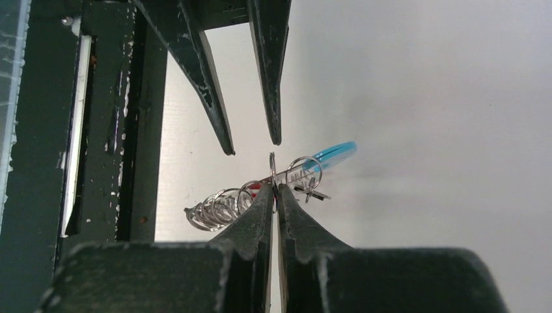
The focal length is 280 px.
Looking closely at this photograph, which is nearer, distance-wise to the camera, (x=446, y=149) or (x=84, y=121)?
(x=84, y=121)

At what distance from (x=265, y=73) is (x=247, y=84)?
21.1 cm

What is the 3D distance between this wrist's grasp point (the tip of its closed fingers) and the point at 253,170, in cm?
18.1

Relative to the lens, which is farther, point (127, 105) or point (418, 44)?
point (418, 44)

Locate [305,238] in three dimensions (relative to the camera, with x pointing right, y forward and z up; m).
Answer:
(0.008, 0.078, -0.023)

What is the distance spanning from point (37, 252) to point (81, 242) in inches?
1.76

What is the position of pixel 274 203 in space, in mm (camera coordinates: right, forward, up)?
(-2, 123, -20)

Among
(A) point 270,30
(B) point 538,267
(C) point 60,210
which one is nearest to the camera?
(A) point 270,30

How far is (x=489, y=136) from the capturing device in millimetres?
354

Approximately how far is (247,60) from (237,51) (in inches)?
0.63

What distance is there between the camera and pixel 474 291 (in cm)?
3.1

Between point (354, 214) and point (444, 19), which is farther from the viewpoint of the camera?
point (444, 19)

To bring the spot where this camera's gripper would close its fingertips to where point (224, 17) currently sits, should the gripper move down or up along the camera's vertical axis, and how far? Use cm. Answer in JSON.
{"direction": "up", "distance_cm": 10.0}

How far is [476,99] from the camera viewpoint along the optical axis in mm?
359

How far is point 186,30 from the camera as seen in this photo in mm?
120

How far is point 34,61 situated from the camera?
0.321 meters

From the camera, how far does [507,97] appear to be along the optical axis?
0.362 metres

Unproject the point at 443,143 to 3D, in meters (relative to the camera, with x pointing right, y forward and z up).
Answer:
(0.207, 0.349, 0.016)

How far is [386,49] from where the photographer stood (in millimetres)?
358

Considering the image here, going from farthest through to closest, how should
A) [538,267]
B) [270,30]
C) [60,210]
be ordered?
[538,267] > [60,210] > [270,30]

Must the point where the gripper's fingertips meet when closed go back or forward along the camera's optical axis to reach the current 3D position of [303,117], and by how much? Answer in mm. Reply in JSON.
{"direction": "forward", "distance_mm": 190}

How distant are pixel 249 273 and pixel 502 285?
0.423m

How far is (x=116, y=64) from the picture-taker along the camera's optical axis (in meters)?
0.331

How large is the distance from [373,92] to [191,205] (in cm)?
26.0

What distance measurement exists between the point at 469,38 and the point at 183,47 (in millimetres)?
398

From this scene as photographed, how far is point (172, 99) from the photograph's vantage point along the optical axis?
33.0cm

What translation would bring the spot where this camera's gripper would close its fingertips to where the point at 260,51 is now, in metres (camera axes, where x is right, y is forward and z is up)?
(-0.006, -0.019, 0.066)
